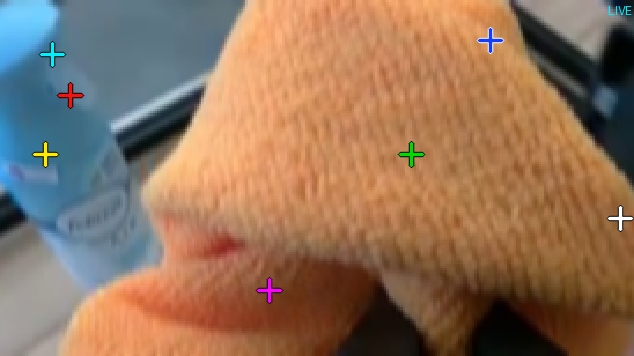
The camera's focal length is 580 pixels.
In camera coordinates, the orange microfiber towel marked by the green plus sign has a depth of 8.6 centimetres.
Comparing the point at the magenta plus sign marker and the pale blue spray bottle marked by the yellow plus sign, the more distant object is the pale blue spray bottle marked by the yellow plus sign.
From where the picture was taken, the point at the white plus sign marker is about 8.0 centimetres away.
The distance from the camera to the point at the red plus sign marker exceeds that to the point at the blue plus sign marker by 18.7 centimetres.
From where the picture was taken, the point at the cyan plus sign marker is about 25.8 centimetres away.
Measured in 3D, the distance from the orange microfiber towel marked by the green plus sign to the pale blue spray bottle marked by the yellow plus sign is 24.1 centimetres.
